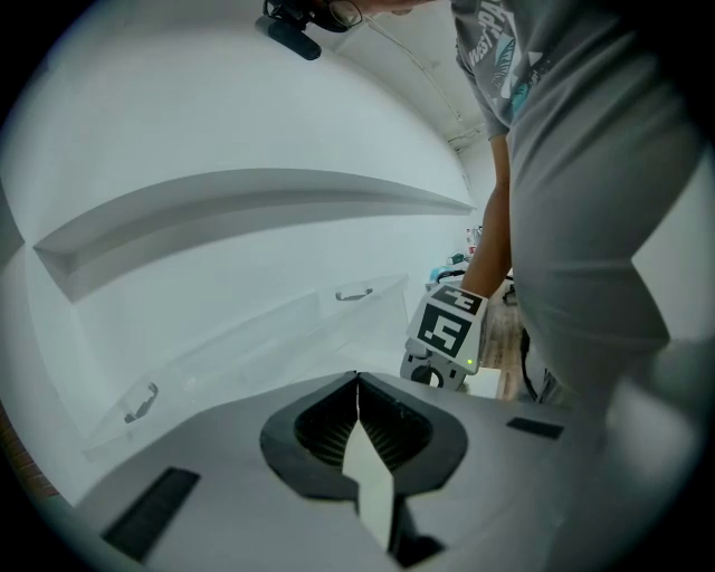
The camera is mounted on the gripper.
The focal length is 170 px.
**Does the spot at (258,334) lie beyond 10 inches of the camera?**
yes

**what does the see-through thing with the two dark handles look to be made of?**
clear plastic

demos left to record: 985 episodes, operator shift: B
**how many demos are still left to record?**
There are 985 episodes left to record.

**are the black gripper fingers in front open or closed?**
closed, tips together

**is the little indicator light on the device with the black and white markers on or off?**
on, glowing green

